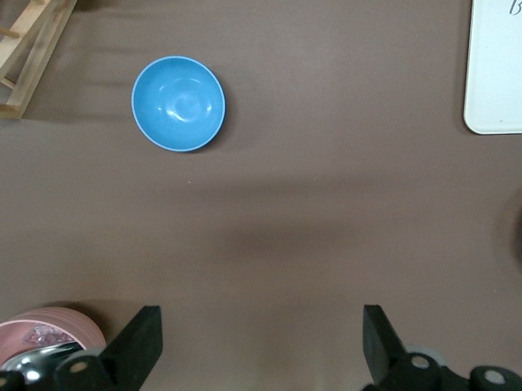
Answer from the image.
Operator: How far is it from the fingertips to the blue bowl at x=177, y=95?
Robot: approximately 43.3 cm
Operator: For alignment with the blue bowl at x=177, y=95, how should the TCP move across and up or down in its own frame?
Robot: left by 15.4 cm, then up by 16.4 cm
